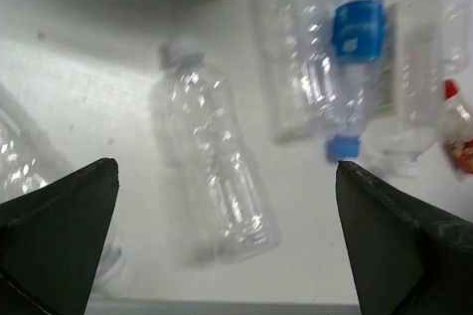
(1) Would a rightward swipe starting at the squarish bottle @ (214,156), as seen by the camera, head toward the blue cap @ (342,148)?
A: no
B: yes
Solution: B
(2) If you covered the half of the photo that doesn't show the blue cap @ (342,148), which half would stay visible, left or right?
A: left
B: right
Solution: B
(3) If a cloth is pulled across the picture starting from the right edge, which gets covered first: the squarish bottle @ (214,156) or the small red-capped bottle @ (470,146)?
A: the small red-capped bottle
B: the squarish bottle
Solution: A
